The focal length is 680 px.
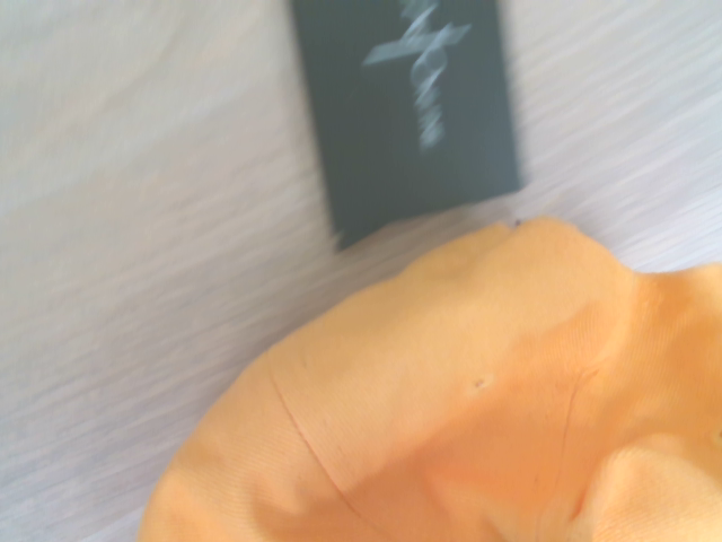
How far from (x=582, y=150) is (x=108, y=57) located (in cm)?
15.5

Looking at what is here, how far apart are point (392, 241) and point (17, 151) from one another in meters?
0.121

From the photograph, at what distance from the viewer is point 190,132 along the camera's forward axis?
0.714ft

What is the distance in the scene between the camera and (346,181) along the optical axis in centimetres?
22.2

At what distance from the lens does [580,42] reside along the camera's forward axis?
0.732ft

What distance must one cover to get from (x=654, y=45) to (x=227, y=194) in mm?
148

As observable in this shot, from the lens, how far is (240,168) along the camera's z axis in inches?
8.70

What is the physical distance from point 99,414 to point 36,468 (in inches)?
1.09

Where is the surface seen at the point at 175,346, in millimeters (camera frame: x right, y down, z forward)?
(-62, 27, 229)

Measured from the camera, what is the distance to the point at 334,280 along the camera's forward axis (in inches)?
9.05

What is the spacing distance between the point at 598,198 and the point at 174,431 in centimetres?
16.4

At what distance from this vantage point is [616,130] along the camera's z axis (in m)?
0.230

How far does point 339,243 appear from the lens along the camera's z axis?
0.746ft

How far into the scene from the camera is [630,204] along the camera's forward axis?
9.26 inches

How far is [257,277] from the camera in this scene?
0.746 feet

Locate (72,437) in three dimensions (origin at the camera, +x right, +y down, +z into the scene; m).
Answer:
(-0.097, 0.058, 0.230)

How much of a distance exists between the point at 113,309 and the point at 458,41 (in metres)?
0.141

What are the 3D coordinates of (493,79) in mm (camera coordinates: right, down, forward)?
(42, -60, 221)
